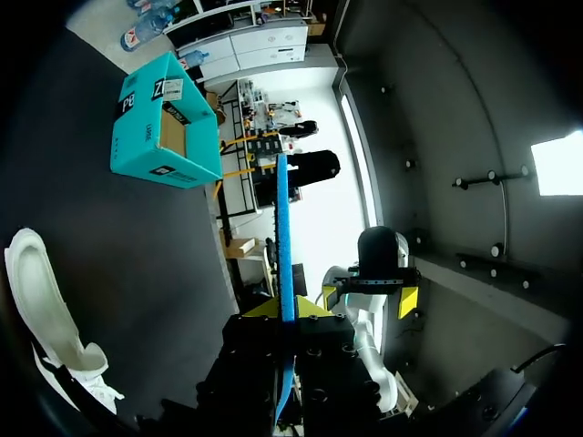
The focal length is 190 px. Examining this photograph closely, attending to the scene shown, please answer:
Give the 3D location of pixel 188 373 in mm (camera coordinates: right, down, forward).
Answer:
(-294, 435, 369)

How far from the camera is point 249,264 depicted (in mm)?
3121

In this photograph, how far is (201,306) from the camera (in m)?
0.602

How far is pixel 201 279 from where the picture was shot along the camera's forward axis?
665mm

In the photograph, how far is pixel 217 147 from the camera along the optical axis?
2.131ft

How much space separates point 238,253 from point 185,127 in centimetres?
217.6

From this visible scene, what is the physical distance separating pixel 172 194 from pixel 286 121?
315.8cm

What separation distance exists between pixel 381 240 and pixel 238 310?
0.966 metres

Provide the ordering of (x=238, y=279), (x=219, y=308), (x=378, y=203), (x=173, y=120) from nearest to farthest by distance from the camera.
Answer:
(x=173, y=120), (x=219, y=308), (x=378, y=203), (x=238, y=279)

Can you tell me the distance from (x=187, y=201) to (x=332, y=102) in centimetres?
367.6

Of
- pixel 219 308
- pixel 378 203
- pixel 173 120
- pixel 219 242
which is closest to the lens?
pixel 173 120

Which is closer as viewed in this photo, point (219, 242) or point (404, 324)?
point (219, 242)

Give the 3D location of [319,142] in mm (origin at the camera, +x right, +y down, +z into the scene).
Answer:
(524, -1438, 3185)

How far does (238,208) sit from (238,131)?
1.409 metres

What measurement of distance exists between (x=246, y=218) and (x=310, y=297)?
1.792 metres

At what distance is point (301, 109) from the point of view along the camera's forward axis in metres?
3.159

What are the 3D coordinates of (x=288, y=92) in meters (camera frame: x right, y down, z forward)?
(-0.029, -2.559, 3.133)

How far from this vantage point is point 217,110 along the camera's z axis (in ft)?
8.763

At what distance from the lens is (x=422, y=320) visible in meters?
2.681

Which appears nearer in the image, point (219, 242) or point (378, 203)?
point (219, 242)

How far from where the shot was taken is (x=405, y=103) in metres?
2.274

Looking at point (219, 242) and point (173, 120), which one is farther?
point (219, 242)

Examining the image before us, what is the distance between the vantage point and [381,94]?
2713mm
